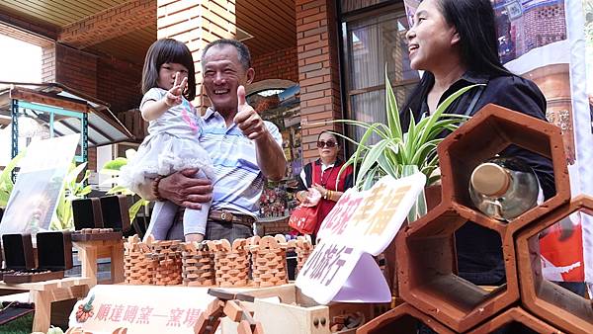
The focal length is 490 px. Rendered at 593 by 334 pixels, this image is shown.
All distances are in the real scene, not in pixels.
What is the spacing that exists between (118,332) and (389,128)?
25.5 inches

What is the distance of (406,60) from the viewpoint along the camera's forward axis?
16.8 ft

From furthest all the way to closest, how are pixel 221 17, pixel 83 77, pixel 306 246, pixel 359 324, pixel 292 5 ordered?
1. pixel 83 77
2. pixel 292 5
3. pixel 221 17
4. pixel 306 246
5. pixel 359 324

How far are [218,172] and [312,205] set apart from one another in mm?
2012

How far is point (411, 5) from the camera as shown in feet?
7.26

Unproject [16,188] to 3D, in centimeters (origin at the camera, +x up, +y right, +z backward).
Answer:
(-10, -128, -225)

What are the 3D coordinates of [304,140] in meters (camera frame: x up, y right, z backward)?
(0.28, 0.09, -5.29)

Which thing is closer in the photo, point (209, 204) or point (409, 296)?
point (409, 296)

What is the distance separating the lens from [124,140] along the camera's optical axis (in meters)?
7.03

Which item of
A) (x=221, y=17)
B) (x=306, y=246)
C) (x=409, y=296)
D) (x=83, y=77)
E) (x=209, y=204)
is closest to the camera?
(x=409, y=296)

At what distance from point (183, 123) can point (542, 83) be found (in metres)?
1.35

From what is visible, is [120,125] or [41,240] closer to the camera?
[41,240]

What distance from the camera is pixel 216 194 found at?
1.60 metres

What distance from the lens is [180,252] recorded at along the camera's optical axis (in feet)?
4.16

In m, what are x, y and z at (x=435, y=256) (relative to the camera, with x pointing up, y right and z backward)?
(-0.14, 0.22, -0.78)

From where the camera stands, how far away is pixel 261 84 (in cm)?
752

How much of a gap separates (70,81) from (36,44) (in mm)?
664

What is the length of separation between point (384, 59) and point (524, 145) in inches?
186

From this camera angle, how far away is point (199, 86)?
120 inches

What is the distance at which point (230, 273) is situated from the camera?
1.16 meters

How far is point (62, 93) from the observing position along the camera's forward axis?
18.2ft

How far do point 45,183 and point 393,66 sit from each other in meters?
3.92

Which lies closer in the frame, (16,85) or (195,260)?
(195,260)
